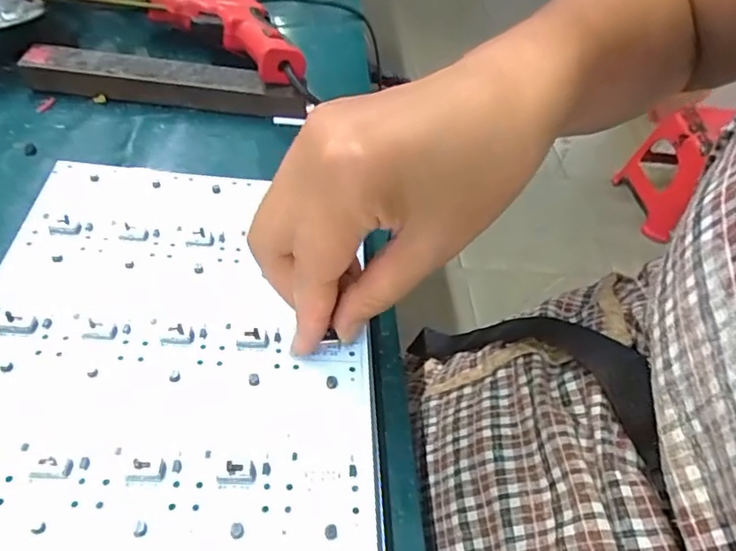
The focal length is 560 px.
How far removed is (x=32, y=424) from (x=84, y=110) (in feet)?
0.82

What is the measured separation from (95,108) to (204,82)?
3.01 inches

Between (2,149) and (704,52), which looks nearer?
(704,52)

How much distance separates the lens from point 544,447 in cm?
23.6

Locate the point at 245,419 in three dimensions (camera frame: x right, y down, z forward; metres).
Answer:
(-0.048, 0.056, 0.215)

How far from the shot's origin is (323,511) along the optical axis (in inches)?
7.69

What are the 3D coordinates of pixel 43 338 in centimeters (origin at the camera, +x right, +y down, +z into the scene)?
(-13.4, 2.6, 22.5)

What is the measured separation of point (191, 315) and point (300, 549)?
11.0 centimetres

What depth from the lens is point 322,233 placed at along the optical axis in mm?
191

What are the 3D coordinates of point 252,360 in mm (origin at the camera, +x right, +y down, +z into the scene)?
(-49, 36, 234)

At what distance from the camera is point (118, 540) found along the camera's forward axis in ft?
0.59

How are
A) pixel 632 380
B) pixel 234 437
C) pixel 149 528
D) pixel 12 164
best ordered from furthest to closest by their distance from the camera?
pixel 12 164
pixel 632 380
pixel 234 437
pixel 149 528

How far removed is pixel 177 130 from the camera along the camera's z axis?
37.4 centimetres

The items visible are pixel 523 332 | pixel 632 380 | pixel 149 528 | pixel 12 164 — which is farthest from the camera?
pixel 12 164

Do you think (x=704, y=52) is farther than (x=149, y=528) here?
Yes

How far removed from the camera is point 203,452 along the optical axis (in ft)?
0.67

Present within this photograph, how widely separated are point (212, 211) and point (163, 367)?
95 mm

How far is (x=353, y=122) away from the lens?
189mm

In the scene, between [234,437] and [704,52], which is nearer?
[234,437]

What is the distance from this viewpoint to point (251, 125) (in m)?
0.39

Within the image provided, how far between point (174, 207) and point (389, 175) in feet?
0.50

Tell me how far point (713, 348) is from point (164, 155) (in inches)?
12.24

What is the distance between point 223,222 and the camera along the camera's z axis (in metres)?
0.28
